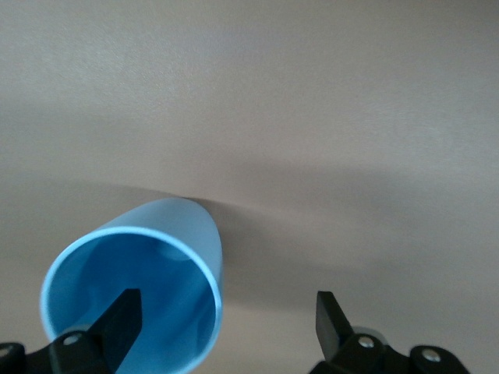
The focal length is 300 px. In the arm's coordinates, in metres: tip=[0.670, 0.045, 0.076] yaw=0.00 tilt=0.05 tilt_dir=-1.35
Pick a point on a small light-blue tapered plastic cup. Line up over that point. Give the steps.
Small light-blue tapered plastic cup: at (160, 248)
Going straight down, the gripper lands at: (235, 248)
Gap right in the picture ≈ -0.059 m
Gap up in the picture ≈ 0.001 m
Picture right, in the arm's axes = (cos(yaw), sin(yaw)) = (cos(0.00), sin(0.00)) = (1.000, 0.000)
Picture up, in the arm's axes = (-sin(yaw), cos(yaw)) = (0.000, 1.000)
Move = gap right × picture right + gap up × picture up = -0.059 × (1.000, 0.000) + 0.001 × (0.000, 1.000) = (-0.059, 0.001) m
Target = tip + move = (0.670, 0.045) + (-0.059, 0.001) = (0.611, 0.046) m
Distance to move = √((-0.059)² + 0.001²) = 0.059 m
Lined up before moving (within 0.02 m)? 0.059 ≥ 0.02, so no
